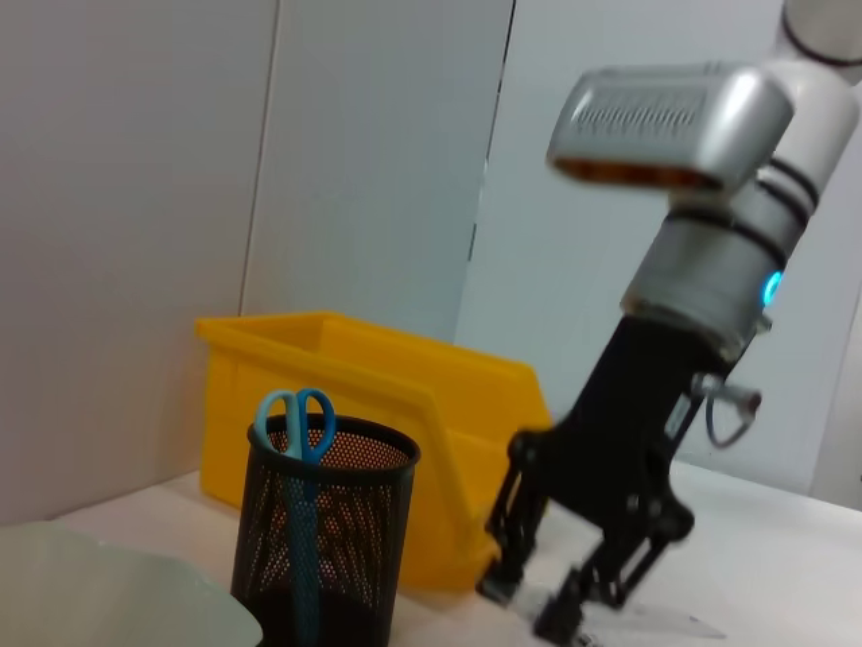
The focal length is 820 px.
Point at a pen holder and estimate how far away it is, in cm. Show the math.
Pixel: (322, 539)
Edge pixels: (241, 512), (406, 530)
Size in the image = sqrt((406 - 241)^2 + (530 - 512)^2) = 166 px
Real size ≈ 7.7 cm
Depth = focal length * real size / size in the image = 820 * 7.7 / 166 = 38.0 cm
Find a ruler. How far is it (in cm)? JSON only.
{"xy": [660, 623], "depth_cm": 49.0}
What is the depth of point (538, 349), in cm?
92.2
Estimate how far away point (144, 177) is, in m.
0.501
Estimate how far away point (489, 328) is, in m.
0.946
